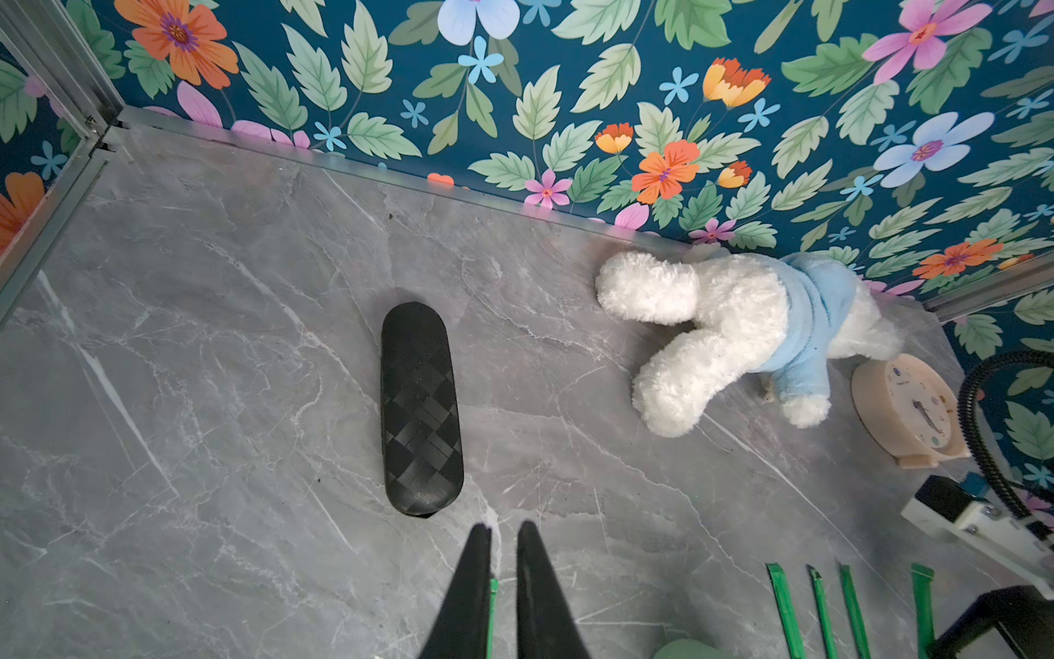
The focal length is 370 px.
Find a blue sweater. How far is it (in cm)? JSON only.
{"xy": [818, 280], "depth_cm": 36.5}
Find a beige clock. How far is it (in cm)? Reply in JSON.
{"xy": [902, 396], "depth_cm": 46.1}
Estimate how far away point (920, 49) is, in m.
0.311
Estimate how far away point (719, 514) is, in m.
0.363
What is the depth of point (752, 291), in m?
0.348
